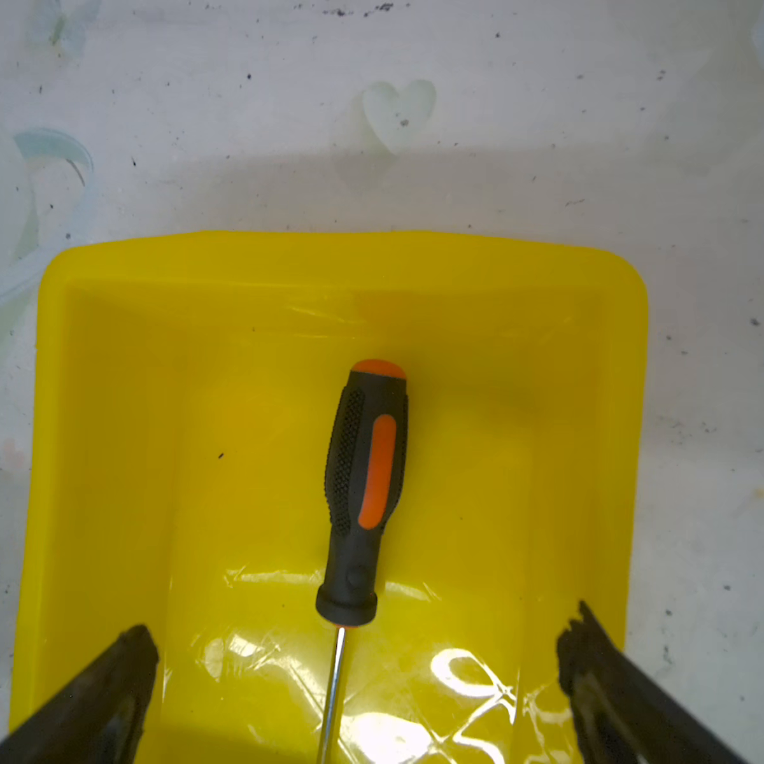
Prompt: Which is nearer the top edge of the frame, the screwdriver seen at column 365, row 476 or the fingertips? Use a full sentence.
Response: The screwdriver seen at column 365, row 476 is closer to the top edge than the fingertips.

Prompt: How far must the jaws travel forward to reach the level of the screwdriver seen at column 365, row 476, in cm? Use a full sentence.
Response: The along-axis distance from the fingertips to the screwdriver seen at column 365, row 476 works out to 7.2 centimetres.

